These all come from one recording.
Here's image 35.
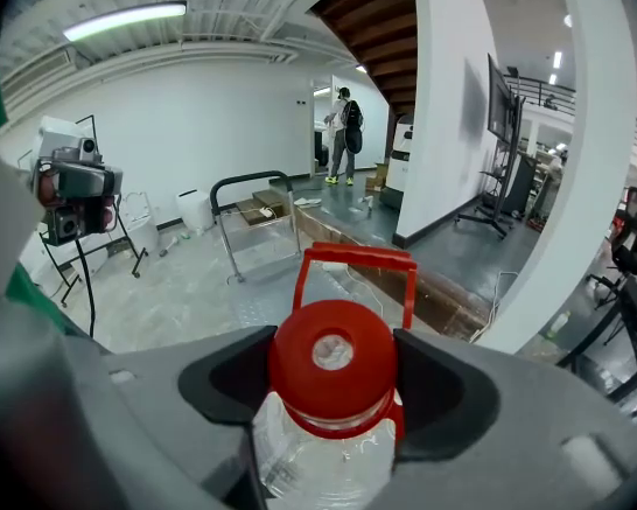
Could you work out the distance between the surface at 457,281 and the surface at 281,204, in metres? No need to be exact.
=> 2.3m
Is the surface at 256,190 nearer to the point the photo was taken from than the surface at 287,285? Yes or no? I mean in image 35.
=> no
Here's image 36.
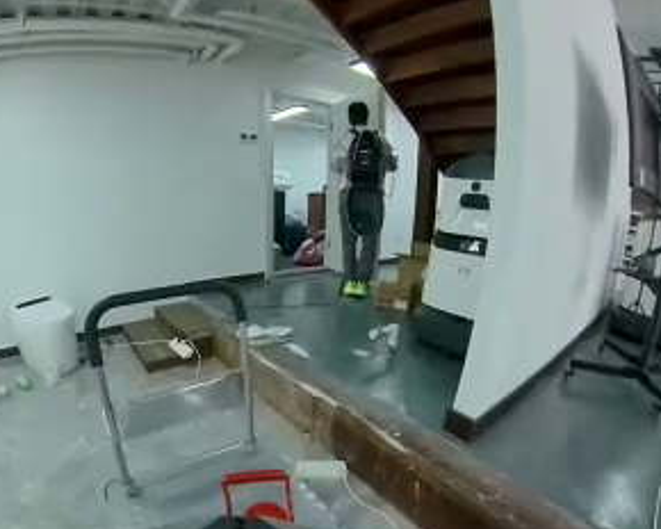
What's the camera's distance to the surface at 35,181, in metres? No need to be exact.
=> 2.1m
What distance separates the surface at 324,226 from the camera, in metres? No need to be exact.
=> 4.6m
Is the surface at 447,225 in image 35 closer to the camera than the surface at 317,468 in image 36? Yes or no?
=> no
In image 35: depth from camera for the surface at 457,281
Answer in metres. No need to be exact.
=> 0.9m
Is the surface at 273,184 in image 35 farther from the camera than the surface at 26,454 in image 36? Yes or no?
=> yes
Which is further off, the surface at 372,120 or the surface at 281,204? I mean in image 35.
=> the surface at 372,120
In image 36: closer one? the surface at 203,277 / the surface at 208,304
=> the surface at 208,304
